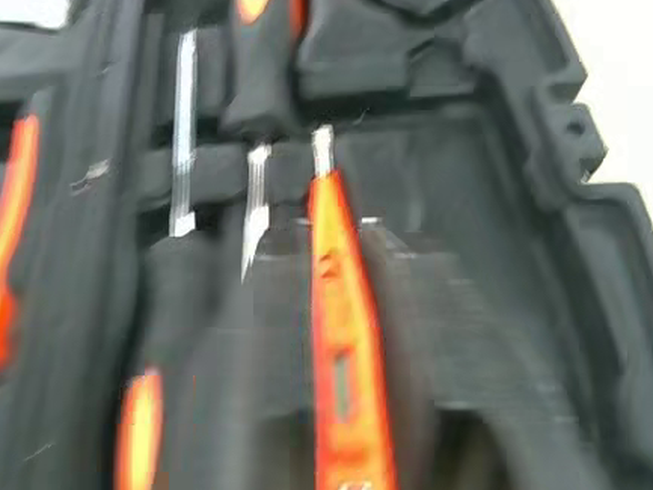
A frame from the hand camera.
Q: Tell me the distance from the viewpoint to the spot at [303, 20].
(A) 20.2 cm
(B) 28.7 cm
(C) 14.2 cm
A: A
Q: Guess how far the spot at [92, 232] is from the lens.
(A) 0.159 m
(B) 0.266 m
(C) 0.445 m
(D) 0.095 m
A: A
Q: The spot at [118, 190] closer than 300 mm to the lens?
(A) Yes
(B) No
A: A
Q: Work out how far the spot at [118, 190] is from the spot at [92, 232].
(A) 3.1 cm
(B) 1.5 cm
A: B
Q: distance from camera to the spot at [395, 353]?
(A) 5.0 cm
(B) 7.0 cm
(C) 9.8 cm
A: B
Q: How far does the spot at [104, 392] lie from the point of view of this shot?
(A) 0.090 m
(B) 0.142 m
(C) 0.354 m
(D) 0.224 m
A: B
